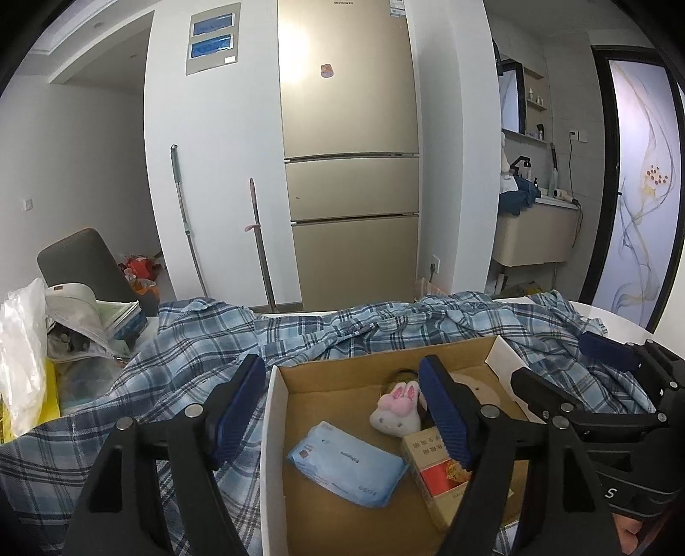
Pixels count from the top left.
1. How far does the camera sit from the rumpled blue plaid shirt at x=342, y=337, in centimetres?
30.7 centimetres.
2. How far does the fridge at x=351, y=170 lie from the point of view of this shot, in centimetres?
91.9 centimetres.
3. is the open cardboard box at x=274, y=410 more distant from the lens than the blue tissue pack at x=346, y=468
Yes.
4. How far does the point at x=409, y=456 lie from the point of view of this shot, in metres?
0.166 metres.
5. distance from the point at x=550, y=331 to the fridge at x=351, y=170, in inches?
33.6 inches.
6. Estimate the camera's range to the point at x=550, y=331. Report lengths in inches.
10.8 inches.
